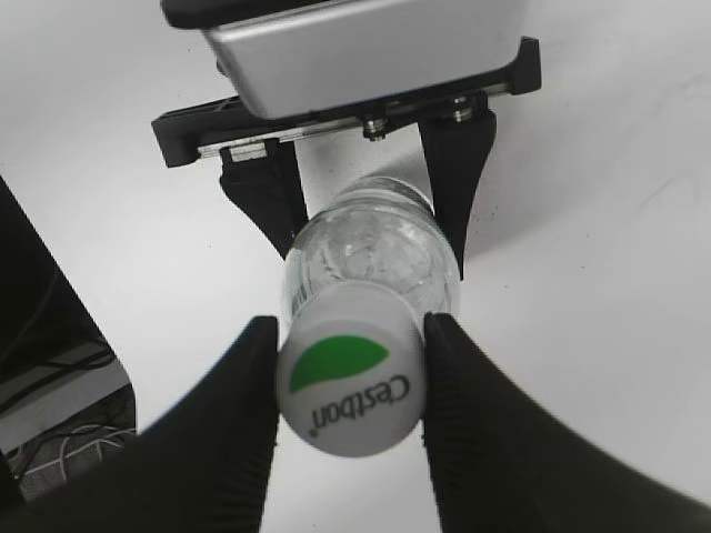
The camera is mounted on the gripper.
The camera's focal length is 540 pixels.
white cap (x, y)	(350, 383)
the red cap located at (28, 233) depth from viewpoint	not found
